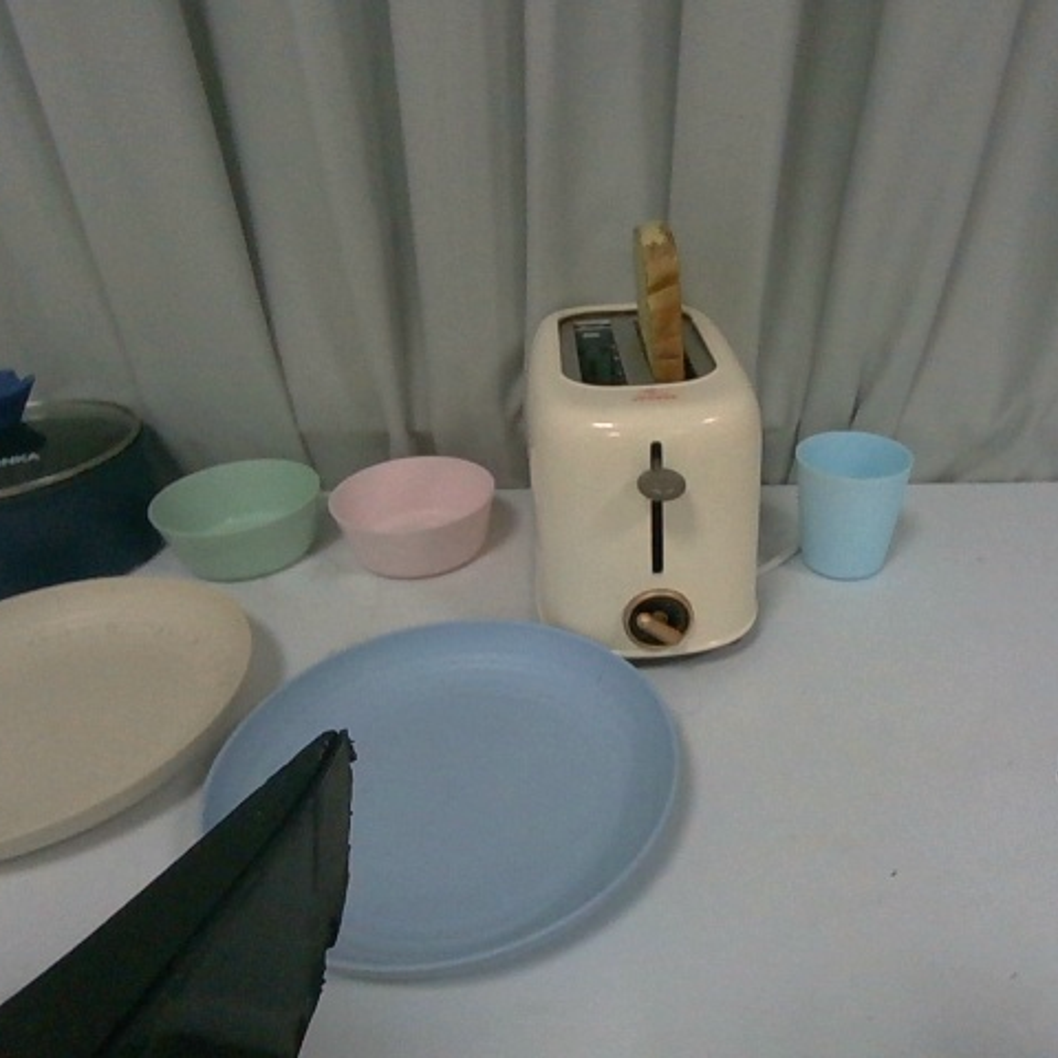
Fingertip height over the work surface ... 26 cm
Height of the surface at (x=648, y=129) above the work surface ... 27 cm
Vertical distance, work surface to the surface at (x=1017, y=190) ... 23 cm
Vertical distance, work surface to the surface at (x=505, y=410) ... 8 cm
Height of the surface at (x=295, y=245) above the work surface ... 21 cm
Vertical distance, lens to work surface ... 33 cm
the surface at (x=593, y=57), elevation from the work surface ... 32 cm
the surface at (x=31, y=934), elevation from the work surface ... 0 cm
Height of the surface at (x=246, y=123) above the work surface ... 28 cm
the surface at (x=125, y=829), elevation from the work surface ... 0 cm
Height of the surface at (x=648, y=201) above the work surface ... 23 cm
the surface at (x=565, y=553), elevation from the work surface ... 8 cm
